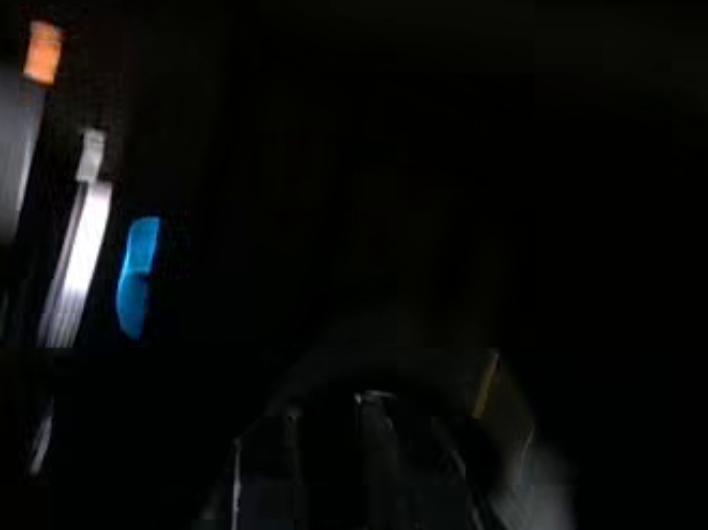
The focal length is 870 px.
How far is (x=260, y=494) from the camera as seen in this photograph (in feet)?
0.285

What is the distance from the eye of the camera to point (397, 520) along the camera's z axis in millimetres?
86

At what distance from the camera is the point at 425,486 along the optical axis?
87 mm

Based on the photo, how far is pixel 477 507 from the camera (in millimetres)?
87
